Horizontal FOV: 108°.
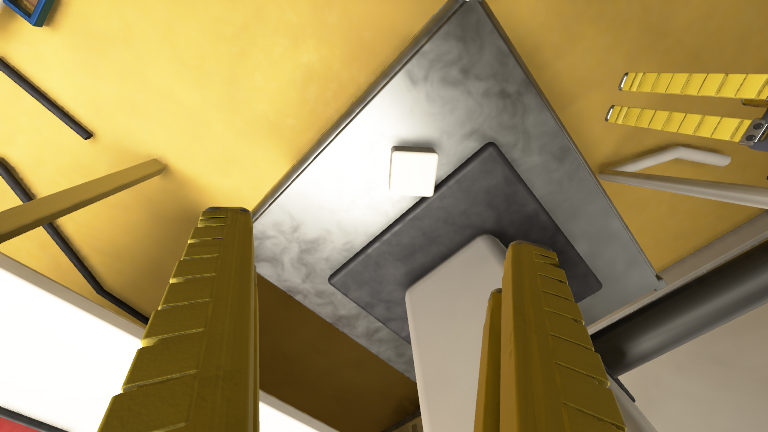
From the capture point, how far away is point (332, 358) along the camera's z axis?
1887 mm

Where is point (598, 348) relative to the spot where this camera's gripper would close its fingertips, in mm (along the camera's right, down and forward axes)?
(316, 171, 265)

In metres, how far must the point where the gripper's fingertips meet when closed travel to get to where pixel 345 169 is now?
0.474

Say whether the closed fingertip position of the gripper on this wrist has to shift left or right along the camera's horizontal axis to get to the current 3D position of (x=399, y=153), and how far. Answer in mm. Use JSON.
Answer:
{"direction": "right", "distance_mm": 31}

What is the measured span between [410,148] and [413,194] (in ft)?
0.297

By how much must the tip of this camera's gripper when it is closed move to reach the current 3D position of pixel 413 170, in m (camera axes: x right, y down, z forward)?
(0.059, -0.110, 0.395)

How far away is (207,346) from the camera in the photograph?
65 mm

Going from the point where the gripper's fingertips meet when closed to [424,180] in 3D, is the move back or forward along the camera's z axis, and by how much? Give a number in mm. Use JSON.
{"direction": "forward", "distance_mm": 404}

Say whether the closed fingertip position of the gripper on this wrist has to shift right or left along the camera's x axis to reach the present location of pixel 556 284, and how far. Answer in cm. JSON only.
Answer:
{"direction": "right", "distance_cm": 6.7}

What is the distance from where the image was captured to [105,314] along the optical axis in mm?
747

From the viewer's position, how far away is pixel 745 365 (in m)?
1.220

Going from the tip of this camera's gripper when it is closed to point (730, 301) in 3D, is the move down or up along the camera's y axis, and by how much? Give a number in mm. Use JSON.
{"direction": "down", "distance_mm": 85}

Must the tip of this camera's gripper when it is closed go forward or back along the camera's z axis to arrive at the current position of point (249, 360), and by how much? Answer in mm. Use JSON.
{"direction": "back", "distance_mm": 80}

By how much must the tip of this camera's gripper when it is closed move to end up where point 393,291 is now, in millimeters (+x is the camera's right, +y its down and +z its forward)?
(26, 167, 559)

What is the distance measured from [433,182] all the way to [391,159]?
94 mm

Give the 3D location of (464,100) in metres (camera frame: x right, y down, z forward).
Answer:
(0.156, -0.224, 0.544)

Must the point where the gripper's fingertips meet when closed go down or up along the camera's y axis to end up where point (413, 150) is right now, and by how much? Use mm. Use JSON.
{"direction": "up", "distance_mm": 148}

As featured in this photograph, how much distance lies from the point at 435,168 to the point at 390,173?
88 millimetres

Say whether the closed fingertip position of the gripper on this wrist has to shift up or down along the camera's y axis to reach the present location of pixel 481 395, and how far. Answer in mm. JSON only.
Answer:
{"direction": "down", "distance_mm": 41}

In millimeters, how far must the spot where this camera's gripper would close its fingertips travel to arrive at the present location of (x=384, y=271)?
544
